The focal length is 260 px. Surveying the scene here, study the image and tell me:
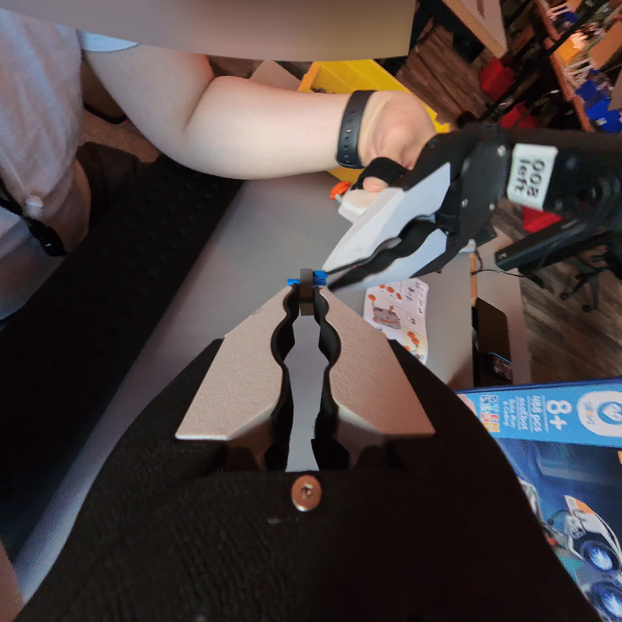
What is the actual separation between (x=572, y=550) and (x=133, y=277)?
1.592 ft

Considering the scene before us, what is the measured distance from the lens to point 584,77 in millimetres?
2297

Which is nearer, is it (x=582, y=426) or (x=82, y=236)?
(x=582, y=426)

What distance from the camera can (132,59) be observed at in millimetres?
237

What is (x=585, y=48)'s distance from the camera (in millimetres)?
2367

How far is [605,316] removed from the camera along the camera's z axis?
2.719 m

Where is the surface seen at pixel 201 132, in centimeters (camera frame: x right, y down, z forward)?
(-11.8, -19.4, 28.3)

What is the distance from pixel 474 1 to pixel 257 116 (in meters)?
1.674

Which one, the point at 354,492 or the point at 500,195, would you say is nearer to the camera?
the point at 354,492

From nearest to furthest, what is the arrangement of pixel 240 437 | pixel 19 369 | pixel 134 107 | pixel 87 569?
pixel 87 569 → pixel 240 437 → pixel 19 369 → pixel 134 107

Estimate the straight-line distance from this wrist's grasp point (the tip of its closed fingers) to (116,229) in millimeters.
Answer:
251

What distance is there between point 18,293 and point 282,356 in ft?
1.227

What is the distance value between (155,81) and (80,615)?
0.362m

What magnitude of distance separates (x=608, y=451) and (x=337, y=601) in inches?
13.64

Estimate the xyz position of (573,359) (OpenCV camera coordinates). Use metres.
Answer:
(2.145, 0.398, 2.129)

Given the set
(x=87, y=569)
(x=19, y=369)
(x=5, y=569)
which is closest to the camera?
(x=87, y=569)

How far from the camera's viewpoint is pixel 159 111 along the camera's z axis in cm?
27.2

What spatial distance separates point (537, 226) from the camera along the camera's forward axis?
2.467 meters

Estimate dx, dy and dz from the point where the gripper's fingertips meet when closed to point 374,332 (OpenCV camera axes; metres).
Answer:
(0.026, 0.021, -0.054)

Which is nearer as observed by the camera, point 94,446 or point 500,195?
point 500,195

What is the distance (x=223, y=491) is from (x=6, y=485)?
0.262 m

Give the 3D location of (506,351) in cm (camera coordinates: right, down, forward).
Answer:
(40.6, 8.5, 54.3)

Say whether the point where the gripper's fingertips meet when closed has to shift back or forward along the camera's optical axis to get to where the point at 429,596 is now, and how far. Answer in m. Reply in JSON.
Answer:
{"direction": "back", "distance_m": 0.115}

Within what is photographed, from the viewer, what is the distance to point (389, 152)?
0.663 ft

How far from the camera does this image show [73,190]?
31.3cm

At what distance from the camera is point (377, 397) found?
7.3 centimetres

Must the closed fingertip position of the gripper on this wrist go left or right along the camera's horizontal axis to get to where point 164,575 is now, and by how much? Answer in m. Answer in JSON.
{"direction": "left", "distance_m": 0.021}
